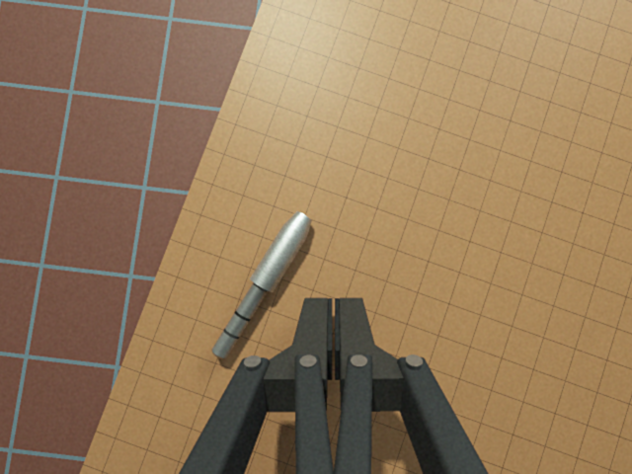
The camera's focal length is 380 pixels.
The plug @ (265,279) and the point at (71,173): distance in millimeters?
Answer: Approximately 90 millimetres.
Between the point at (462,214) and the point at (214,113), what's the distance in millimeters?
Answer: About 106 millimetres apart.
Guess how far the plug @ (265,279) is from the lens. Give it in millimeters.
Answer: Depth: 138 millimetres.
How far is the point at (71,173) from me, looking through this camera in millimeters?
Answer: I'd say 156 millimetres.
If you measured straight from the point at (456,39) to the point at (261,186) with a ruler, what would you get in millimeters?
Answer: Estimated: 98 millimetres.
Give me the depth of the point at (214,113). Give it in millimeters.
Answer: It's roughly 155 millimetres from the lens.
